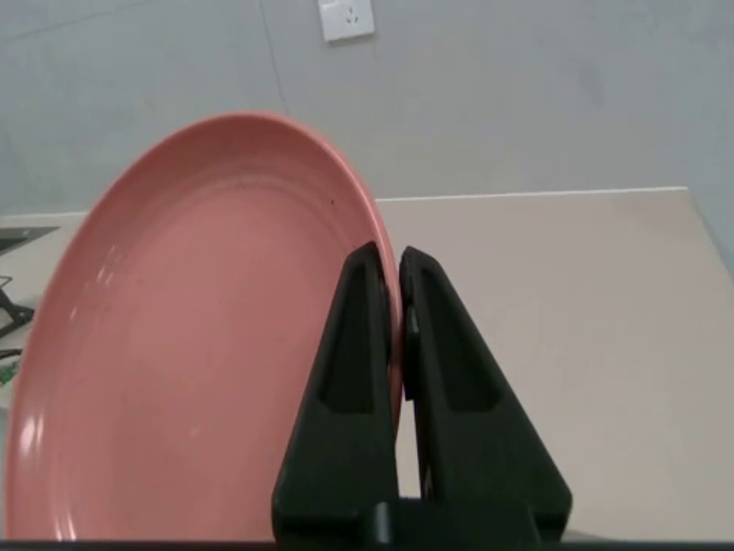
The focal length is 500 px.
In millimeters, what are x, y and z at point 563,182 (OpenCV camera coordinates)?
(294, -139, 760)

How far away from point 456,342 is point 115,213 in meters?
0.136

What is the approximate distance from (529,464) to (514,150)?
74.5 centimetres

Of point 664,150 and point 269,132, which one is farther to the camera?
point 664,150

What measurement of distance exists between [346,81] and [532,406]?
581mm

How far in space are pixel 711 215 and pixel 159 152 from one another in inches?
30.96

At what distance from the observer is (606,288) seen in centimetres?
51.5

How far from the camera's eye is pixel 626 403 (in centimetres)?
37.4

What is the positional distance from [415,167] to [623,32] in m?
0.335

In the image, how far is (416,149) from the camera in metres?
0.803

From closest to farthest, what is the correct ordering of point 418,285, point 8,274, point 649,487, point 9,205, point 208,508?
point 418,285 → point 208,508 → point 649,487 → point 8,274 → point 9,205

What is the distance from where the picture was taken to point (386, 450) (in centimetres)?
7.1

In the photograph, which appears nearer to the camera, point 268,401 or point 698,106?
point 268,401

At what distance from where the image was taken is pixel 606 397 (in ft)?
1.254

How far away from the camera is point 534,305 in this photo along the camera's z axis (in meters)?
0.510

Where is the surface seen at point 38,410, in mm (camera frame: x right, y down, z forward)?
(-114, 47, 170)

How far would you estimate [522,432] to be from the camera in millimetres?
75

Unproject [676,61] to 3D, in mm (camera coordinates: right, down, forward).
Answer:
(389, -269, 634)

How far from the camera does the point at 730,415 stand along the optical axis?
0.348 meters

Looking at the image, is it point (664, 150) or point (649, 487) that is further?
point (664, 150)

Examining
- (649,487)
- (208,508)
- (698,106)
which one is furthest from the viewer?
(698,106)

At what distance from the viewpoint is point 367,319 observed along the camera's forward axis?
0.314 ft

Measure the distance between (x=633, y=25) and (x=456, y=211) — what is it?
32.5 centimetres
